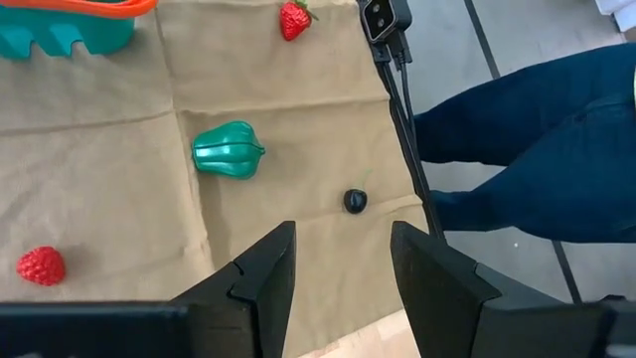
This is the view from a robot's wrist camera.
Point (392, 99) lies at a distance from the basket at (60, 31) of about 30.9 centimetres.
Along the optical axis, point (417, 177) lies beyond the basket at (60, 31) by 14.9 centimetres.
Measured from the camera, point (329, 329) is 29.3 centimetres away.
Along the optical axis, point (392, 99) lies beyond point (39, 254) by 16.7 centimetres.
